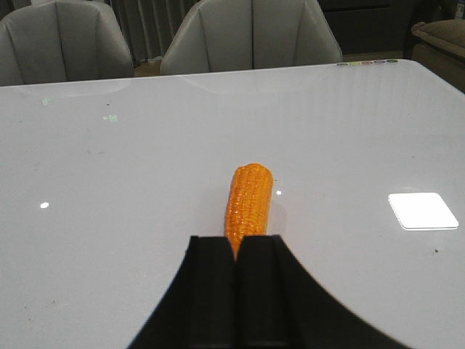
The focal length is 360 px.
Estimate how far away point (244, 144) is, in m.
0.541
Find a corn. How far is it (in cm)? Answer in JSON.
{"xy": [248, 209], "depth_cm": 33.7}
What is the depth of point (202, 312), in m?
0.083
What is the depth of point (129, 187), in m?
0.463
